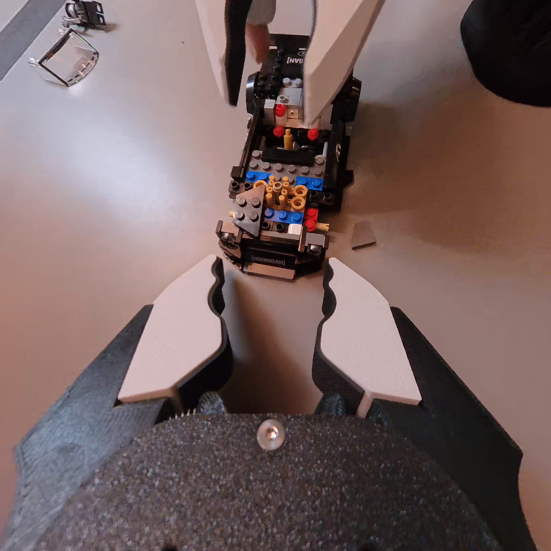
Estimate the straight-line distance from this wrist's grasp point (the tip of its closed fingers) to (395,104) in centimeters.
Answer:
16.1

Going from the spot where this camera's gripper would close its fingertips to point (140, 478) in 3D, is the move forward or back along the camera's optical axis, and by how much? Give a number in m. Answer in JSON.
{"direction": "back", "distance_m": 0.101}

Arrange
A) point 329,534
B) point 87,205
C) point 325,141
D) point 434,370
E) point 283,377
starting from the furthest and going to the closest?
point 87,205, point 325,141, point 283,377, point 434,370, point 329,534

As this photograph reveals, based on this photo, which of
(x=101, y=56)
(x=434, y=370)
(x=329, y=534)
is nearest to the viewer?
(x=329, y=534)

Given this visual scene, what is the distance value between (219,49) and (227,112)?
3.79 inches

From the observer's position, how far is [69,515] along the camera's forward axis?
0.126 ft

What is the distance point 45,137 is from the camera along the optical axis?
198 mm

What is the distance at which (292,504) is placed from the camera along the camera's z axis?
0.040 metres

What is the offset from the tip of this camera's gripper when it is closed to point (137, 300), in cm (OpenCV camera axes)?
(-8.8, 2.6, 0.7)

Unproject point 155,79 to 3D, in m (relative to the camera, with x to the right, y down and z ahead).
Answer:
(-0.108, -0.177, 0.209)

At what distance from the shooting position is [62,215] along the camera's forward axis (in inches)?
6.82

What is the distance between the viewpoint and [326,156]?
145 millimetres

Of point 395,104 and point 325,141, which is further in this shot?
point 395,104

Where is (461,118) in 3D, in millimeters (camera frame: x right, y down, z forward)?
(139, -118, 173)

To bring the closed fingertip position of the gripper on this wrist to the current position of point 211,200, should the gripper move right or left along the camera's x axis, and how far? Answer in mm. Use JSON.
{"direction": "left", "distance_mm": 46}

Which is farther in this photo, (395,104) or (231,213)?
(395,104)

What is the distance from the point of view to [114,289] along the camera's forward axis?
0.154 meters

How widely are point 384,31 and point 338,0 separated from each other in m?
0.185

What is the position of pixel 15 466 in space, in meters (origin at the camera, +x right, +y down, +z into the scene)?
(-0.142, 0.105, 0.126)

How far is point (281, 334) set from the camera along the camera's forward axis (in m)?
0.139

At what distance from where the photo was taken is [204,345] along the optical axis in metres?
0.073

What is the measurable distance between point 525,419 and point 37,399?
0.880 feet

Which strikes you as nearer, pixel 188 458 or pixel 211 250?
pixel 188 458

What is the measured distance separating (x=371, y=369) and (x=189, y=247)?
0.135 m

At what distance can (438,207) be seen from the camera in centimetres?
15.5

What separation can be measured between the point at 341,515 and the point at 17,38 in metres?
0.449

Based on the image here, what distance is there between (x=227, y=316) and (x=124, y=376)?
0.081 m
